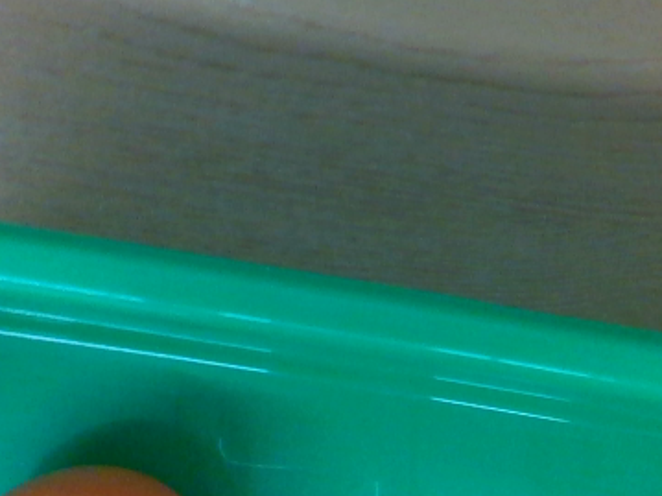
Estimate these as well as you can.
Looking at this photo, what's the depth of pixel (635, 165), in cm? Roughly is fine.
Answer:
35
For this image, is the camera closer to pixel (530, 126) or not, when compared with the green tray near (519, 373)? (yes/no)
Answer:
No.
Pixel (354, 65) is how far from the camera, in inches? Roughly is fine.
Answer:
14
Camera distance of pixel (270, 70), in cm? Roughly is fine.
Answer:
35
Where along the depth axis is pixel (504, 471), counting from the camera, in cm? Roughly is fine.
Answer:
35
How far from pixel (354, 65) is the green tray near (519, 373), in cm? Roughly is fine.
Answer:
15
